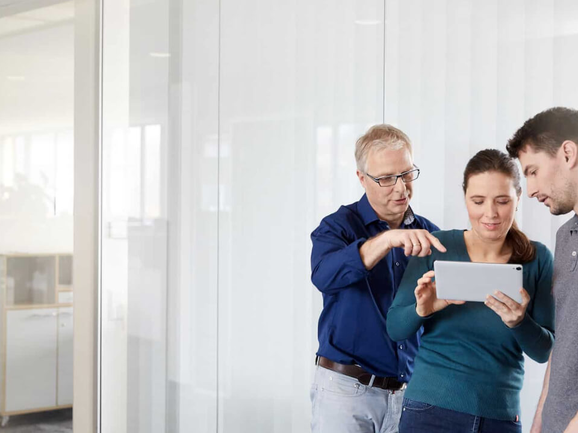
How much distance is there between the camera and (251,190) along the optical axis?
3.22 metres

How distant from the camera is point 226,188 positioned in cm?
334

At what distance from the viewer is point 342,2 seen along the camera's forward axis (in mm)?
2873

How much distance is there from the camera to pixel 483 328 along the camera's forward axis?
6.57ft

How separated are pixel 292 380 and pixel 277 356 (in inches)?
5.0

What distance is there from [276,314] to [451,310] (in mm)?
1209

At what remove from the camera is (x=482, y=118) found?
245 cm

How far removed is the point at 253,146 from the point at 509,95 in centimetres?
122

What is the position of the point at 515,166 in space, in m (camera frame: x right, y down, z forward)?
(0.70, -0.16, 2.18)

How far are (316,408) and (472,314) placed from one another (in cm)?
67

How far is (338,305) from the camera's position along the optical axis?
93.0 inches

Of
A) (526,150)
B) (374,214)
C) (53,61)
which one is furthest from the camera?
(53,61)

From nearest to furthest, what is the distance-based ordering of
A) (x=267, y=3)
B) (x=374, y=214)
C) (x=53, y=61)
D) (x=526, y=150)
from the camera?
(x=526, y=150) → (x=374, y=214) → (x=267, y=3) → (x=53, y=61)

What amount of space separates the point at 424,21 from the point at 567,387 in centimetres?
146

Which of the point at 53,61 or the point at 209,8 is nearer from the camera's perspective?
the point at 209,8

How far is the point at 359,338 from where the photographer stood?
230 cm

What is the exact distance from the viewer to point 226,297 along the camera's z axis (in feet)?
11.1

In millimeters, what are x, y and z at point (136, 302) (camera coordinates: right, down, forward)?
(-797, 449, 3814)

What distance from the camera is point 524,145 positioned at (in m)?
1.95

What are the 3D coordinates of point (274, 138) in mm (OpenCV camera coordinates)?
(-63, -338, 3122)

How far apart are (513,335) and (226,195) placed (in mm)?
1708

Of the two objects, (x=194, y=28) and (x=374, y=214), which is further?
(x=194, y=28)

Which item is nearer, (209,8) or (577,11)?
(577,11)
